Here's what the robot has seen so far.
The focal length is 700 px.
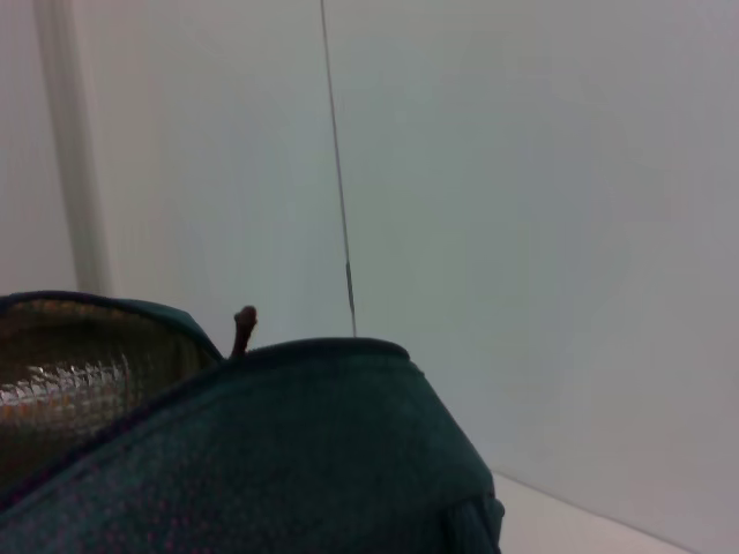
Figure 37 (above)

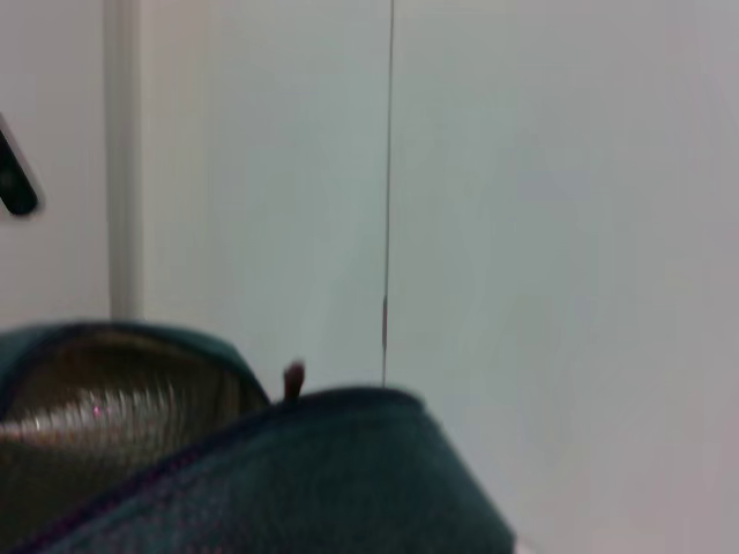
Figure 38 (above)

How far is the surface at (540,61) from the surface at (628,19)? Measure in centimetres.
5.3 cm
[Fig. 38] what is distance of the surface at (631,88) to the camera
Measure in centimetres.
36.0 cm
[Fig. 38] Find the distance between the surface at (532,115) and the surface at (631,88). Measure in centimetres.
6.0 cm
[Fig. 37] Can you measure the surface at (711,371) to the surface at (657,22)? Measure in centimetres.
17.5 cm
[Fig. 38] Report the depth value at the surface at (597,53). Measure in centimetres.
37.0 cm
